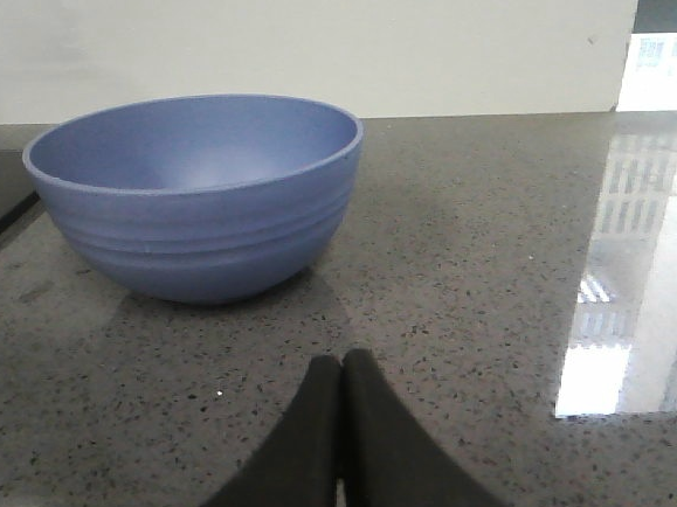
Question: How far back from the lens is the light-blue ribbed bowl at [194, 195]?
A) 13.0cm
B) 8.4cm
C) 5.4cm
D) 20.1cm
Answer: D

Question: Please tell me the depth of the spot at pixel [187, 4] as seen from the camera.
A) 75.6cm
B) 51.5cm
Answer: B

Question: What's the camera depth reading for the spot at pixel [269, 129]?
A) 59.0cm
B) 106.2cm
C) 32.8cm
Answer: C

